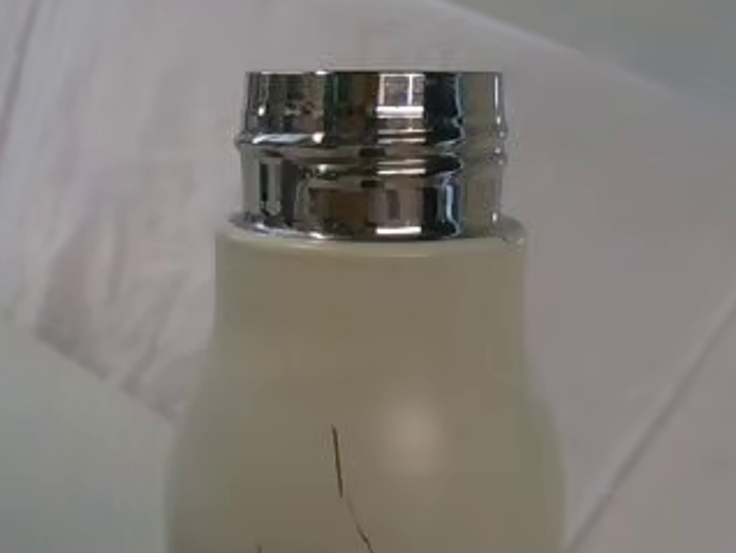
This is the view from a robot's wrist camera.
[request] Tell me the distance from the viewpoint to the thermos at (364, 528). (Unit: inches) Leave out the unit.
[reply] 4.9
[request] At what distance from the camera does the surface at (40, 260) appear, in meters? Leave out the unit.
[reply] 0.714
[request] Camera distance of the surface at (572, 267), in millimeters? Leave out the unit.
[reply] 544
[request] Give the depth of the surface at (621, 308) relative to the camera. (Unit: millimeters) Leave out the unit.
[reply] 533
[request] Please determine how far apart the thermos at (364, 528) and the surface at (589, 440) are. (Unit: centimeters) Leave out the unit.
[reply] 44.3
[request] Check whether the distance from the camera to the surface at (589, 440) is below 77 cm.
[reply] yes
